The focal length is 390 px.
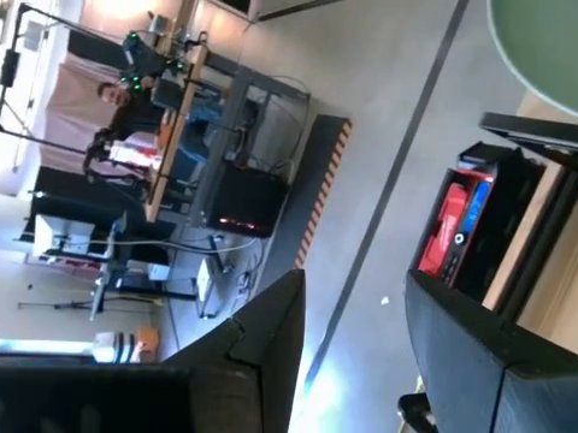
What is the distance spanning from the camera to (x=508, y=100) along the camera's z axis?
143.1 centimetres

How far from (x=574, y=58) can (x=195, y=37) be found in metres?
3.587

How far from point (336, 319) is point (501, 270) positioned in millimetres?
1784

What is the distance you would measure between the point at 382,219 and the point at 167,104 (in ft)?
5.943

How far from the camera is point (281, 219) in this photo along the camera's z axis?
9.976 ft

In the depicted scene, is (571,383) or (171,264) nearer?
(571,383)

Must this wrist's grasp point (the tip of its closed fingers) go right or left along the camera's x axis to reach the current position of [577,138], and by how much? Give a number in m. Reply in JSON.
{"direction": "right", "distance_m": 0.145}

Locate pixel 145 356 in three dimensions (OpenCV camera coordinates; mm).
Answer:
(-1789, 1759, 5025)

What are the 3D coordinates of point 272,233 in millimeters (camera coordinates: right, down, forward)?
(-122, 139, 3120)

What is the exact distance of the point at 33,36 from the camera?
3520 mm

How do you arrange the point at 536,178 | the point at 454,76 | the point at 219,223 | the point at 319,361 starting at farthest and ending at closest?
the point at 219,223, the point at 319,361, the point at 454,76, the point at 536,178

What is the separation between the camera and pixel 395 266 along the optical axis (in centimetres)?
179.2

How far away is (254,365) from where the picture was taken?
5.7 cm

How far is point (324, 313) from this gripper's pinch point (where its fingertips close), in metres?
2.210

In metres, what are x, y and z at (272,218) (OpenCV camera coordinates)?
(-0.122, 0.015, 3.122)

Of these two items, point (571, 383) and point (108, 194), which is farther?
point (108, 194)

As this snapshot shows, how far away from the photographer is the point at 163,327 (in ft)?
16.452

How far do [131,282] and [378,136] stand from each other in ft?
10.548

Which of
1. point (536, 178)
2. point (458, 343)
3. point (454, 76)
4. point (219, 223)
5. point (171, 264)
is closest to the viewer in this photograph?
point (458, 343)

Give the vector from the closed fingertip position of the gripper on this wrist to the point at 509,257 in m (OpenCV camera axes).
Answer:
(0.220, 0.025, 0.294)

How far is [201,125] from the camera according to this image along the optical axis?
3.281 meters

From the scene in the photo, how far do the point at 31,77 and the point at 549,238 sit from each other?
4263 mm

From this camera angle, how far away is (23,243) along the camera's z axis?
13.703 ft

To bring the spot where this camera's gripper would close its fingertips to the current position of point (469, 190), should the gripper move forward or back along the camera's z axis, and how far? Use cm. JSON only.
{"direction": "forward", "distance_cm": 92.1}

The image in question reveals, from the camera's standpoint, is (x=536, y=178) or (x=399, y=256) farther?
(x=399, y=256)

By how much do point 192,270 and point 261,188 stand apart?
164.9 cm

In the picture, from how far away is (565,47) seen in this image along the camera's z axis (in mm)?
237
